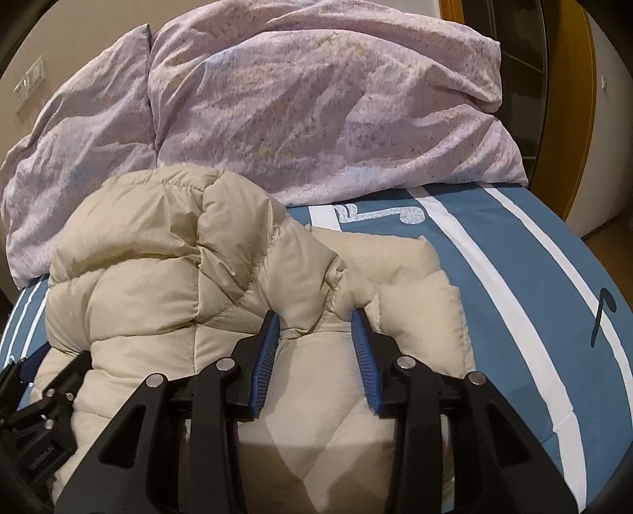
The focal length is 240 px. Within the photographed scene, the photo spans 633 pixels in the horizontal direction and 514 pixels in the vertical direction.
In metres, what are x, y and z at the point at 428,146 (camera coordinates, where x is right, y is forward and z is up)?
(0.137, 0.250, 0.133)

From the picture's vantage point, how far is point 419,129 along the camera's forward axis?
233 mm

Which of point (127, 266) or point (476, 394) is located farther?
point (127, 266)

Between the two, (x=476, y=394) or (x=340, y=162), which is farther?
(x=340, y=162)

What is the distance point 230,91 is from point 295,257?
0.754 ft

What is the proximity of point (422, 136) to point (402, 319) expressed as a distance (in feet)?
0.79

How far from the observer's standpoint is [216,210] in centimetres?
10.8

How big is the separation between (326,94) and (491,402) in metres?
0.28

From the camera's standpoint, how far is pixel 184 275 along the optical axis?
100mm

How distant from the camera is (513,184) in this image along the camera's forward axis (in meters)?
0.30

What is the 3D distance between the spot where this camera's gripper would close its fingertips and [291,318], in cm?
2.2

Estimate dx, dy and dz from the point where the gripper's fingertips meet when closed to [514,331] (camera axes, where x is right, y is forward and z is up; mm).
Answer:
(156, 8, -22)

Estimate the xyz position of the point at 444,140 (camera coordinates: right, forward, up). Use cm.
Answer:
(16.1, 24.6, 14.4)

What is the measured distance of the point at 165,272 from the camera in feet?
0.32

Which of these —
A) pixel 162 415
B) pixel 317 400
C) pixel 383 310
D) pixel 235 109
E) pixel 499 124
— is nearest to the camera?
pixel 162 415

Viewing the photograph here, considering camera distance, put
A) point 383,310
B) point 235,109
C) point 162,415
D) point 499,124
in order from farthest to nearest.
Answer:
1. point 499,124
2. point 235,109
3. point 383,310
4. point 162,415

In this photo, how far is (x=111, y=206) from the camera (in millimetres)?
98

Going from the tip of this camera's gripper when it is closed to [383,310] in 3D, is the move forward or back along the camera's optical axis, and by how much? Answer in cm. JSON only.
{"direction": "back", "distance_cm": 2.4}

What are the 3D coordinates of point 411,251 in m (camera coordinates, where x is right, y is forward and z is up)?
(0.047, 0.113, 0.003)

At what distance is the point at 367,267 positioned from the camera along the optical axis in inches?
4.71

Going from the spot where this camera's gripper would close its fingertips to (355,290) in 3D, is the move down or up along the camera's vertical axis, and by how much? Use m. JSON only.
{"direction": "up", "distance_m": 0.020}

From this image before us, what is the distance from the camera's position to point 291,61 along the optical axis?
19.8cm

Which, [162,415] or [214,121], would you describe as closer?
[162,415]

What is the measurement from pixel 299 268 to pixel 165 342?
2.78 inches

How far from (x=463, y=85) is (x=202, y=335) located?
1.268 ft

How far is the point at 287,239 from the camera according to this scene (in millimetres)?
116

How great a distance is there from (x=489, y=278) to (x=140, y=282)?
254 mm
